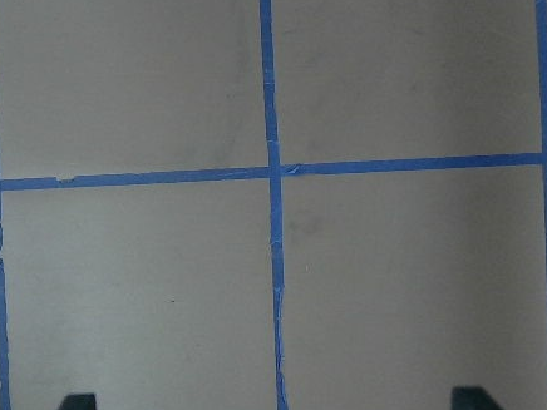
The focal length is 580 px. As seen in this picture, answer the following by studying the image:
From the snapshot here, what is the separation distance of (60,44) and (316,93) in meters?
0.22

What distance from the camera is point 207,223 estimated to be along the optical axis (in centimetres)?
50.2

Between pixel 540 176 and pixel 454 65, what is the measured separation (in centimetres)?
12.0

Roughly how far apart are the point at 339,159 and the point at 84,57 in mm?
236

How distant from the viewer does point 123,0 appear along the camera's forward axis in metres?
0.49

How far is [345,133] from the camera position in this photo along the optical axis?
50.6cm

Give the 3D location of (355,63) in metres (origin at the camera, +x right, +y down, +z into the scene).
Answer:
(0.070, -0.121, 0.503)

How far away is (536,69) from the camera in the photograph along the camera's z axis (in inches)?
20.23

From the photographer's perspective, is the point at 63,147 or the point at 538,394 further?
the point at 538,394

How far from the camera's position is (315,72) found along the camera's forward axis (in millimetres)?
501

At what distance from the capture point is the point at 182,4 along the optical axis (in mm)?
491

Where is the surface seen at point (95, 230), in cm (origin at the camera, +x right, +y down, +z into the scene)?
(-15.4, 2.2, 49.5)

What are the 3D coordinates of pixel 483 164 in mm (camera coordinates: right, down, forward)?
(180, -35, 515)

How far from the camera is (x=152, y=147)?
49.5cm

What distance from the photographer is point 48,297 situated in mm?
495

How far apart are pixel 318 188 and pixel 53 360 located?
10.84 inches

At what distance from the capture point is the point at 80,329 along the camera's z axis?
49.8 centimetres

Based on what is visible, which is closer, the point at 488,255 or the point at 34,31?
the point at 34,31

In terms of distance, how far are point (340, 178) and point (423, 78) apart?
11.1 cm

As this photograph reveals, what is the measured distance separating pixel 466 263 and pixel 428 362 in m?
0.09
